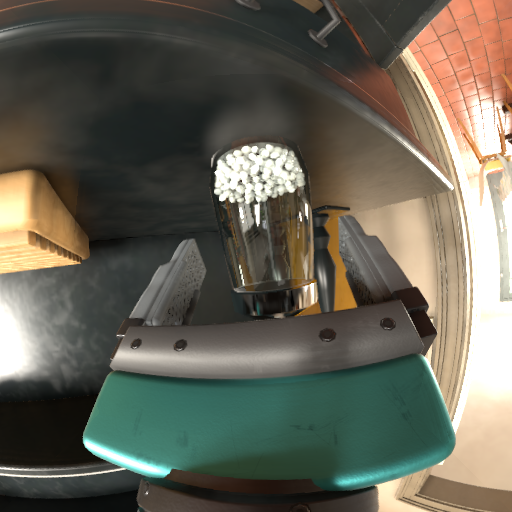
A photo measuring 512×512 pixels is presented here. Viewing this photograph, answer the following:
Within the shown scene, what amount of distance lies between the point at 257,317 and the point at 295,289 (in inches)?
1.07

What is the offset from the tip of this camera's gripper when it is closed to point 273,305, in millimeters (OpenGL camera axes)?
(1, -33, 34)

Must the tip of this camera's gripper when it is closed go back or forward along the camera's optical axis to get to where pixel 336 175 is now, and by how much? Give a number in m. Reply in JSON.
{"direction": "forward", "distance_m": 0.048}

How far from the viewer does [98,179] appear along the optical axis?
5.04 inches

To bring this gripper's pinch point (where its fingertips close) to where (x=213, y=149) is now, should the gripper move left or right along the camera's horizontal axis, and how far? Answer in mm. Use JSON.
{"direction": "left", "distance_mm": 33}

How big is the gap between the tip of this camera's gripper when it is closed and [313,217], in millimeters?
244

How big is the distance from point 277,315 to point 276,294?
0.013 meters

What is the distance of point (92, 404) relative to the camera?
0.260m

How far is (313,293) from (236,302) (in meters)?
0.045

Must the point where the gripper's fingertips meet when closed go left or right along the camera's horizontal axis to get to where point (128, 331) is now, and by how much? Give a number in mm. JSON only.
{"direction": "left", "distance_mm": 54}

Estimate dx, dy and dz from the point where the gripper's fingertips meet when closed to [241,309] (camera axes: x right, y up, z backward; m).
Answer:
(-0.016, -0.038, 0.024)

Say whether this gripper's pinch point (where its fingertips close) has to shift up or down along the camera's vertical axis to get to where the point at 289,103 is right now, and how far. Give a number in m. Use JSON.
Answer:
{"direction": "up", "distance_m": 0.063}

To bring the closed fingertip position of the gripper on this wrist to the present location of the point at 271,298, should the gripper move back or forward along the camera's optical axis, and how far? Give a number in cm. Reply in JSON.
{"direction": "back", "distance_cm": 3.4}

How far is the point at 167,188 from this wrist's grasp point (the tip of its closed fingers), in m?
0.099

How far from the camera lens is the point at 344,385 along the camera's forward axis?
4.4 centimetres

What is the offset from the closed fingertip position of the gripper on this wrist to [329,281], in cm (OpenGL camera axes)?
(11.5, -5.0, -21.9)

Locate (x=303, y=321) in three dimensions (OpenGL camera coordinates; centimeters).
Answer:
(1.4, -1.9, -6.4)

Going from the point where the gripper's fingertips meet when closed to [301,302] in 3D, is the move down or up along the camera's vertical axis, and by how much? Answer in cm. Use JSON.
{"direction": "down", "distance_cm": 3.2}

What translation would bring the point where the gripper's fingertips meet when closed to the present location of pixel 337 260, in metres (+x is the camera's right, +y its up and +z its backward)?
(0.263, -0.022, -0.585)

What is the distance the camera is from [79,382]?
28.5 cm
